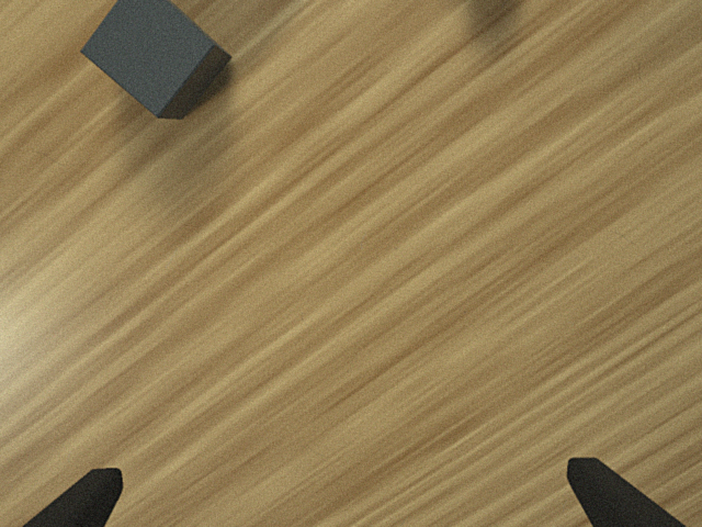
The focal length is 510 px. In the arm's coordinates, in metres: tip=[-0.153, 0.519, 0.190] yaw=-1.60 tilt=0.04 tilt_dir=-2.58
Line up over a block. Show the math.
Block: pixel (156, 55)
Going straight down, the gripper lands at: (337, 278)
Error right in the image ~ -0.053 m
Error up in the image ~ 0.079 m
Image right, in the arm's axes = (cos(yaw), sin(yaw)) = (cos(-1.60), sin(-1.60)) = (-0.029, -1.000)
Image up, in the arm's axes = (-sin(yaw), cos(yaw)) = (1.000, -0.029)
Move = error right * image right + error up * image up = -0.053 * (-0.029, -1.000) + 0.079 * (1.000, -0.029) = (0.081, 0.051) m
Target = tip + move = (-0.153, 0.519) + (0.081, 0.051) = (-0.072, 0.570) m
Distance to move = sqrt(0.081**2 + 0.051**2) = 0.096 m
Lined up before the move (within 0.02 m)? 0.096 >= 0.02, so no
